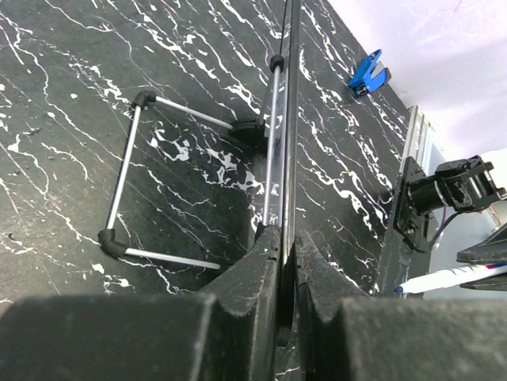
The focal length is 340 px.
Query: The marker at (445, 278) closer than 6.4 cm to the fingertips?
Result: no
